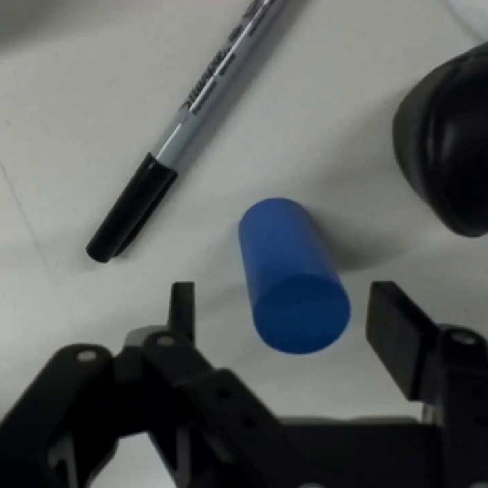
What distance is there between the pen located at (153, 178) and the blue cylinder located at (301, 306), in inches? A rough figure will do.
3 in
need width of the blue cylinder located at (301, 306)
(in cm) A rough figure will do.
3 cm
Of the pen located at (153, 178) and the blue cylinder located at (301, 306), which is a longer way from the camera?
the pen
